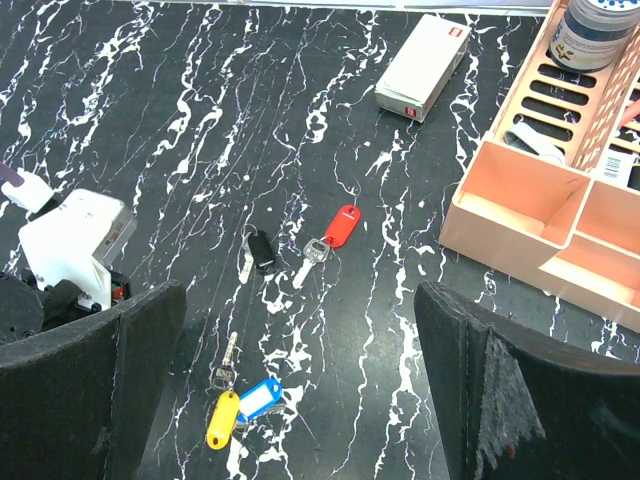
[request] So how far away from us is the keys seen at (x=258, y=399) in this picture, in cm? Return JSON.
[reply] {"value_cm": 34.6}
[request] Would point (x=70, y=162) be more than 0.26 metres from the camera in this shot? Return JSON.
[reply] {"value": true}
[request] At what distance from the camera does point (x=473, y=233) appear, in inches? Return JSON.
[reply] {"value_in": 12.5}
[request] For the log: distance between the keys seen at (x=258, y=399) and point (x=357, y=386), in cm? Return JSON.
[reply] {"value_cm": 8.8}
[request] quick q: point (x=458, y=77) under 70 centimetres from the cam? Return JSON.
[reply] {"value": true}
